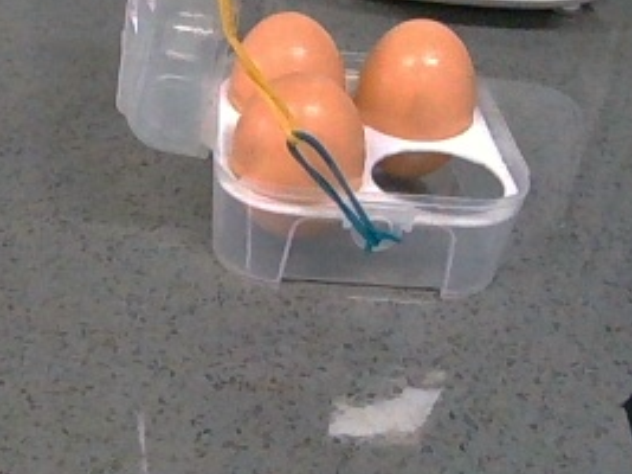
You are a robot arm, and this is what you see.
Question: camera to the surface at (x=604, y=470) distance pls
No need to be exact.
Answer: Approximately 0.27m.

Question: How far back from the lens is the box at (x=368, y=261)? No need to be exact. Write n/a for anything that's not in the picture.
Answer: Its depth is about 0.31m.

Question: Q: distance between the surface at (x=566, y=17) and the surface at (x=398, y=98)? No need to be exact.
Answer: I'd say 0.25m.

